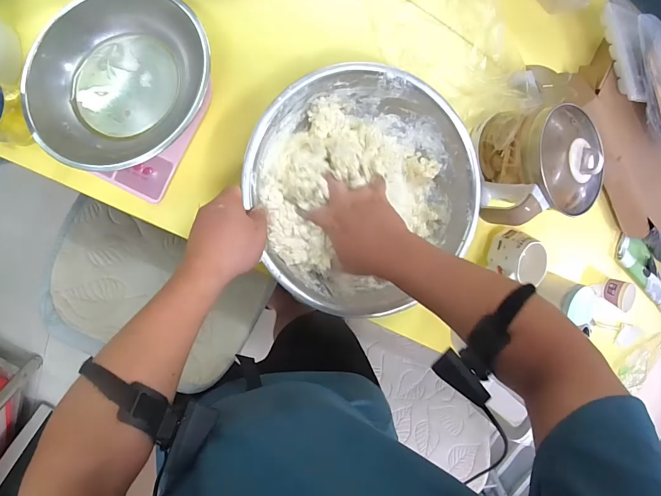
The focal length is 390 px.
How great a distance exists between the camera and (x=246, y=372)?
51.5cm

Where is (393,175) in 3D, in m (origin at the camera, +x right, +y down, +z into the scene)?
(0.098, -0.109, 0.573)

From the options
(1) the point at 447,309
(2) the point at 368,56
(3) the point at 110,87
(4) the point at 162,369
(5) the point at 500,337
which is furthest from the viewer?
(2) the point at 368,56

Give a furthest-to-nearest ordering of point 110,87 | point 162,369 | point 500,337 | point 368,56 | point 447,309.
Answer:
point 368,56 > point 110,87 > point 447,309 > point 500,337 > point 162,369

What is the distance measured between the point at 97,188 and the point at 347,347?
52.6 cm

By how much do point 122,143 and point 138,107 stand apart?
0.05 meters

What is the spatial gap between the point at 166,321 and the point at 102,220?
1.388 feet

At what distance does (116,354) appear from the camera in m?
0.28

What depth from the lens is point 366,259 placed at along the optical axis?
0.45 metres

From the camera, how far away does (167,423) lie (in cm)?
27.7

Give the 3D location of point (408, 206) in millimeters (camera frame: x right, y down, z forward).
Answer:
(121, -63, 584)

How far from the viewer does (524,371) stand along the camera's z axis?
0.31 meters

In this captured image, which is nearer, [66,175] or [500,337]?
[500,337]

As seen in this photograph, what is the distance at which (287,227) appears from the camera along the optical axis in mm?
483

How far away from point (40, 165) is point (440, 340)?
27.68 inches

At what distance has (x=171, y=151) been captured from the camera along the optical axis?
18.42 inches

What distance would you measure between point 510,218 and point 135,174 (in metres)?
0.52

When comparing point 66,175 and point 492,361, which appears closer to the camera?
point 492,361

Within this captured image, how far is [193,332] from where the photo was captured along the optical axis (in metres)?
0.33

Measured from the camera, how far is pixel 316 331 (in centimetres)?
80.3

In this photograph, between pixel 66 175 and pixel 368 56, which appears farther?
pixel 368 56

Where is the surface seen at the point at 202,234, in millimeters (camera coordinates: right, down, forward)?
(-128, -14, 376)

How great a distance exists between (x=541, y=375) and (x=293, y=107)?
1.323 ft
